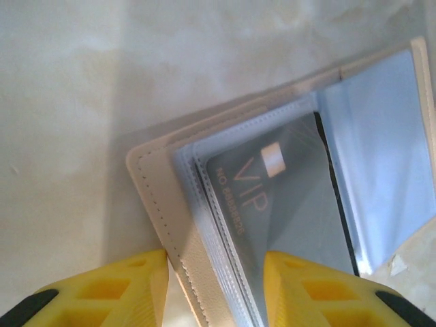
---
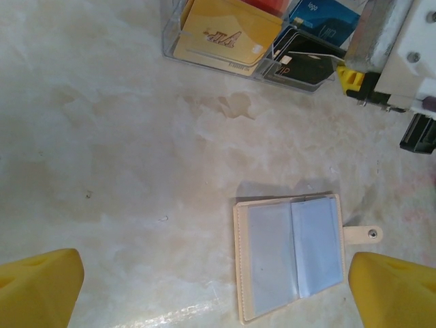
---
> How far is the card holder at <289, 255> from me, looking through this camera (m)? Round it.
0.26 m.
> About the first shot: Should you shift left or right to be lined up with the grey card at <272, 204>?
Right.
